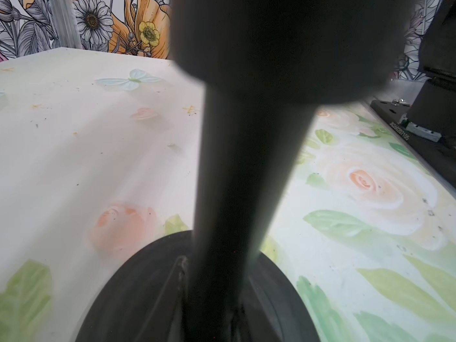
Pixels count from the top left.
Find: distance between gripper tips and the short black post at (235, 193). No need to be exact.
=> Approx. 7 cm.
